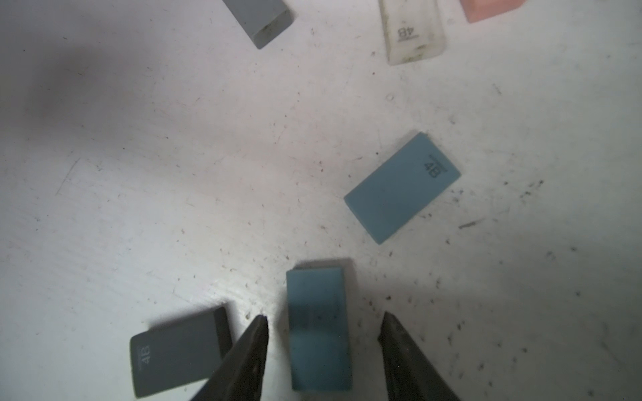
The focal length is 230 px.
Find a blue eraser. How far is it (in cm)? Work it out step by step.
Location: (318, 326)
Endpoints: (289, 331), (348, 327)
Span in the image = √((348 − 289)² + (331 − 327)²) = 59 px
True span ≈ 2.5 cm
Depth = focal length × true span ÷ span in the image = 230 × 2.5 ÷ 59 = 9.7 cm
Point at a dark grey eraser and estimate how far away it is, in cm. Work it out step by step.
Location: (174, 358)
Endpoints: (131, 366), (231, 336)
Span in the image = √((231 − 131)² + (366 − 336)²) = 104 px
True span ≈ 4.6 cm
Depth = focal length × true span ÷ span in the image = 230 × 4.6 ÷ 104 = 10.2 cm
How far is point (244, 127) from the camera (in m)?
0.122
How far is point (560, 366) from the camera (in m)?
0.087
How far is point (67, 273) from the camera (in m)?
0.125
